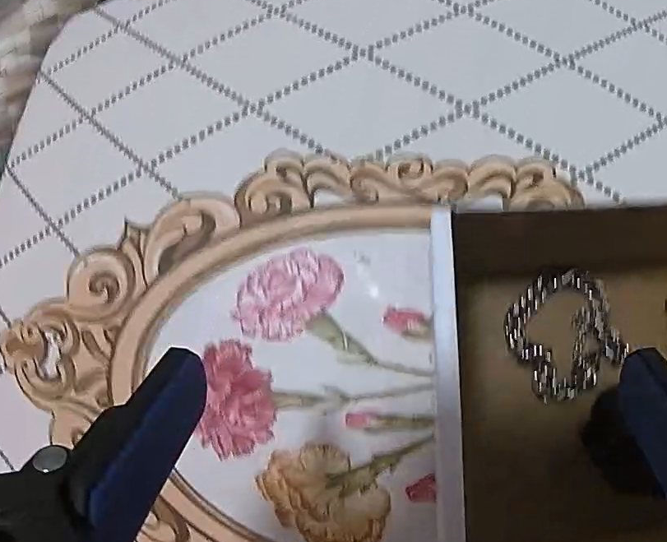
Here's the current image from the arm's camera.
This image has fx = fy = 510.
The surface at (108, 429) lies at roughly 8.4 centimeters from the camera.
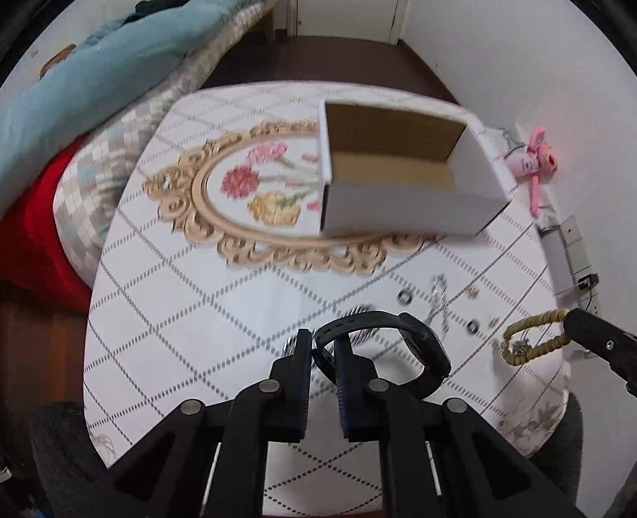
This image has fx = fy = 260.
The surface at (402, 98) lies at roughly 35.4 centimeters from the camera.
